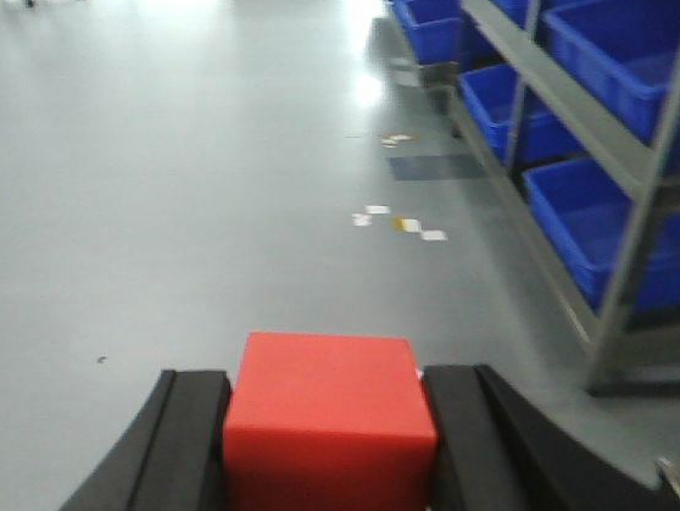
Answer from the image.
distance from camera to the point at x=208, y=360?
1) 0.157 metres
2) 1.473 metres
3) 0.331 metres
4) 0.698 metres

2) 1.473 metres

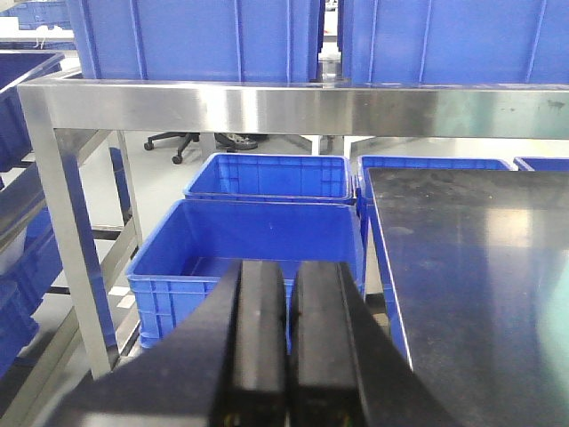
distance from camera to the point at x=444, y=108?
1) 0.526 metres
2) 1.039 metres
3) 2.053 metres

1) 0.526 metres

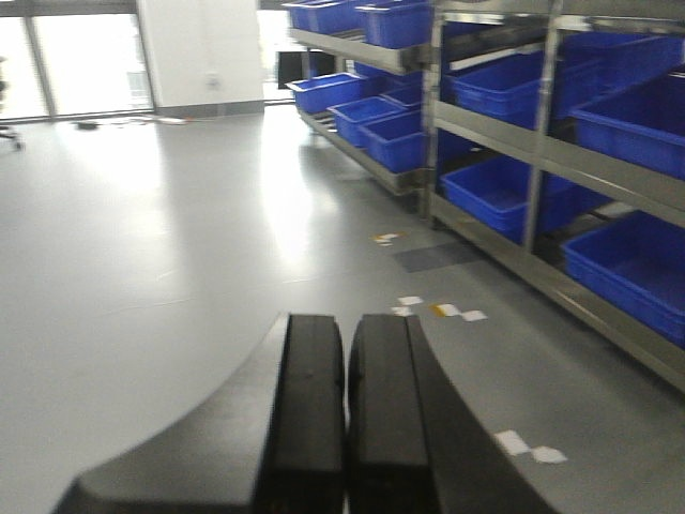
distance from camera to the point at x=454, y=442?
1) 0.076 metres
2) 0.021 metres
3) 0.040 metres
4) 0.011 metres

1) 0.076 metres

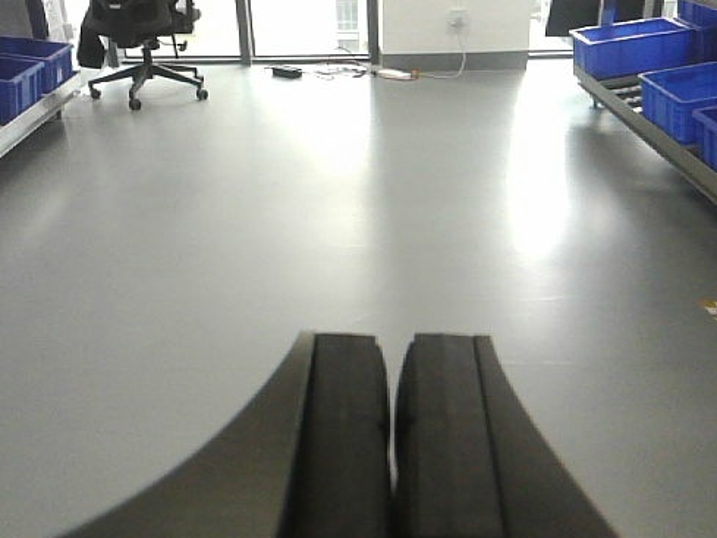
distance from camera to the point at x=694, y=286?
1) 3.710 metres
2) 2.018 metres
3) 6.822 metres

2) 2.018 metres

